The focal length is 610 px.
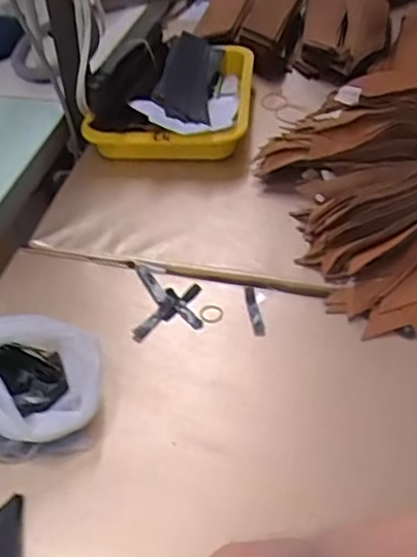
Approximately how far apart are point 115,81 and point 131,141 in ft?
0.224

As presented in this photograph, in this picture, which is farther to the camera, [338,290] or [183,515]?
[338,290]

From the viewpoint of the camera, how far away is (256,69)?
0.922 m

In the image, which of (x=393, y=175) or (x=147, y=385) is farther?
(x=393, y=175)

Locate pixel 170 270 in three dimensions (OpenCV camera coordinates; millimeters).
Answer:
(-39, -8, 620)

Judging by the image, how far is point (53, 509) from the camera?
43.4 centimetres

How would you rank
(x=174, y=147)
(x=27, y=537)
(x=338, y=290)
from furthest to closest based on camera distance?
1. (x=174, y=147)
2. (x=338, y=290)
3. (x=27, y=537)

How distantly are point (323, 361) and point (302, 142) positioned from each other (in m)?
0.276

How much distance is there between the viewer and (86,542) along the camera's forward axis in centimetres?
42.0

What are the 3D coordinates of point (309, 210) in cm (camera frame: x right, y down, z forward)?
(10.5, -7.1, 66.4)

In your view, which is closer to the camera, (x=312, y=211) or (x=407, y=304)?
(x=407, y=304)

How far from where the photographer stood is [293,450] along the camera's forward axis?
0.480 m

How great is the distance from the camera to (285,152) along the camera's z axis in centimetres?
70.5

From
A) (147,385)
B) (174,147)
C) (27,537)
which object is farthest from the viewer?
(174,147)

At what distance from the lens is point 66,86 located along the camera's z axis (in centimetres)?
75.6

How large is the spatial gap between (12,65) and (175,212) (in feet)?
1.268

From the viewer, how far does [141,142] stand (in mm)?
720

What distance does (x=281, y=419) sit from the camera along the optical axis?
0.500 meters

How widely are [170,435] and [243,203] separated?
306mm

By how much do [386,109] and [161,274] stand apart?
307 mm

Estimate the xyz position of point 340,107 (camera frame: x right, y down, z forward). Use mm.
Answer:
(148, -193, 725)

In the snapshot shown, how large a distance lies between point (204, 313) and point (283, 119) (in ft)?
1.244

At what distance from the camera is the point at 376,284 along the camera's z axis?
57.8 centimetres
